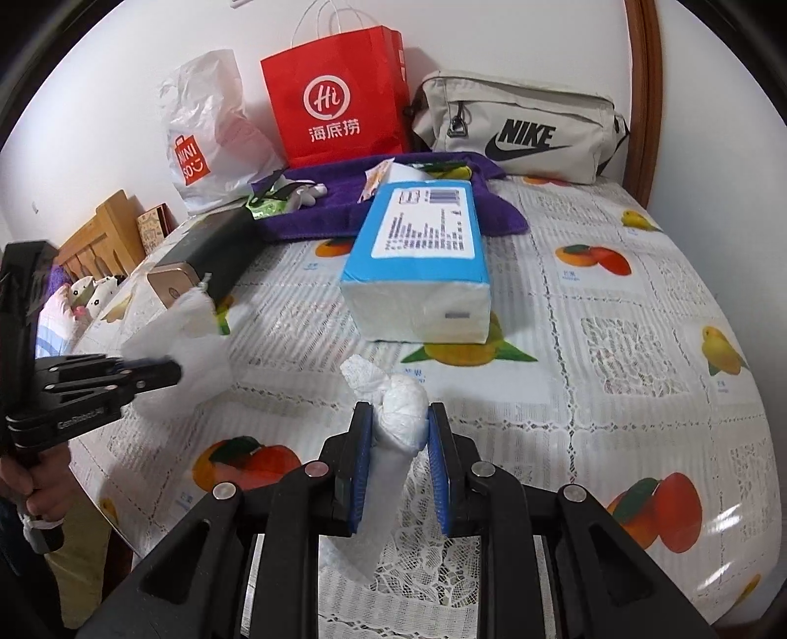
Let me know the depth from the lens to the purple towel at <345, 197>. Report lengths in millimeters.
400 mm
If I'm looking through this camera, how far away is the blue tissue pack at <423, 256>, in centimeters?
18 cm
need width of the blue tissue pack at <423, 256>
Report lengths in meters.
0.09 m
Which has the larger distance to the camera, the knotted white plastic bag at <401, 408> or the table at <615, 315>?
the table
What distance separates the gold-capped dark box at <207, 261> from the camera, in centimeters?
24 cm
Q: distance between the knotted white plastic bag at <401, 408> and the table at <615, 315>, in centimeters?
20 cm
